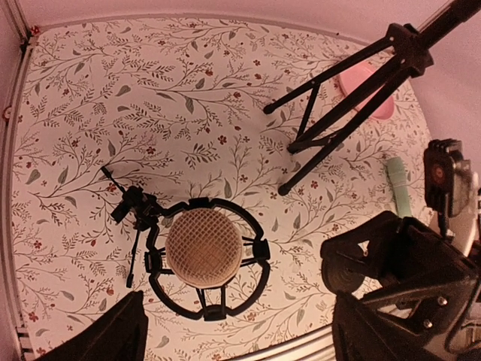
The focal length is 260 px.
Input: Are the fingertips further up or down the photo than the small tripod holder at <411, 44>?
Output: down
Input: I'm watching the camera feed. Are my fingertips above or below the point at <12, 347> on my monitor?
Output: above
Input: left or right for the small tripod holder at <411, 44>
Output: right
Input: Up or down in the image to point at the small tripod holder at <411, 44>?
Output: up
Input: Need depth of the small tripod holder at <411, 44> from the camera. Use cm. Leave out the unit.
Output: 19.5
